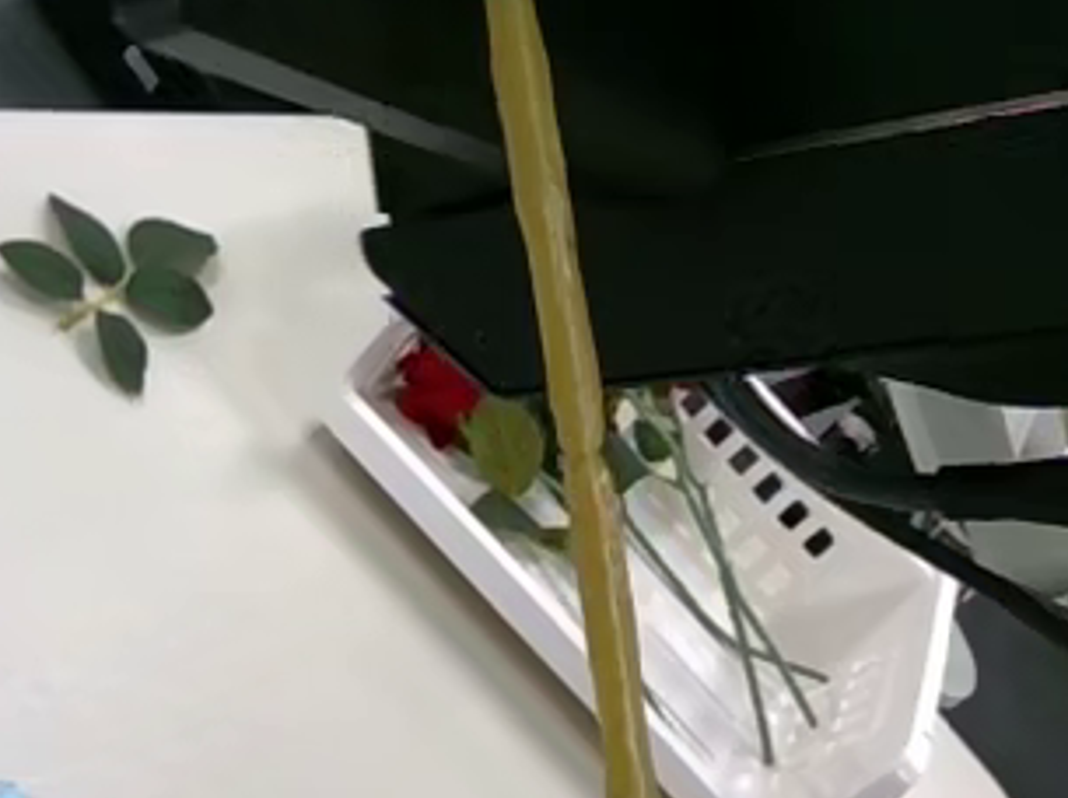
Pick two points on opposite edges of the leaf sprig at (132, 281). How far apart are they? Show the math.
Physical size ≈ 9.2 cm
Opposite edges: (50, 199), (181, 330)
Apparent size = √((181 - 50)² + (330 - 199)²) = 185 px
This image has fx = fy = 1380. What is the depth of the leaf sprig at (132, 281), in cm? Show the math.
Depth = focal length · physical size / apparent size = 1380 · 9.2 / 185 = 68.6 cm
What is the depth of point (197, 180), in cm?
79.8
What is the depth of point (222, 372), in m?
0.69
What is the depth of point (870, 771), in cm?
69.8
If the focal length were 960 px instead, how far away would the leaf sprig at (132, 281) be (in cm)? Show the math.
Depth = focal length · physical size / apparent size = 960 · 9.2 / 185 = 47.7 cm
